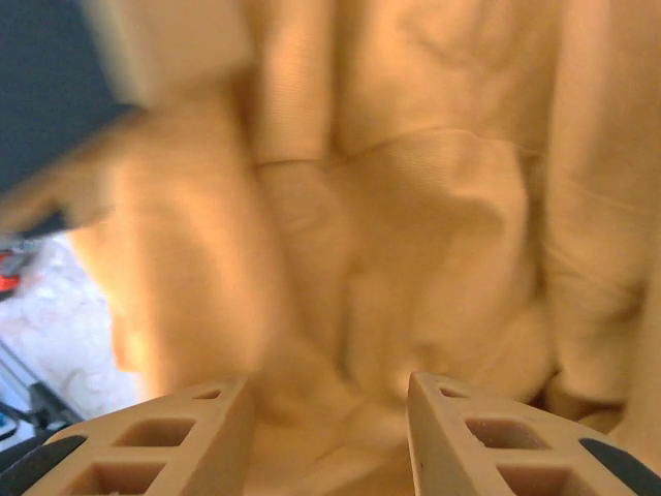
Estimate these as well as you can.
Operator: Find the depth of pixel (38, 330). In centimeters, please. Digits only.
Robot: 43.9
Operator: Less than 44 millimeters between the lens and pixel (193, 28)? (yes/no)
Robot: No.
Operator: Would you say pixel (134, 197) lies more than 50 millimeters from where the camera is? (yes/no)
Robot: Yes.
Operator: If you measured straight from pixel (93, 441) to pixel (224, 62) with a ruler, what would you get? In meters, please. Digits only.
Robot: 0.070
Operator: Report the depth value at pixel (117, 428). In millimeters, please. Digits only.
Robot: 65
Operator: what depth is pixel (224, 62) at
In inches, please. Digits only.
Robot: 3.2
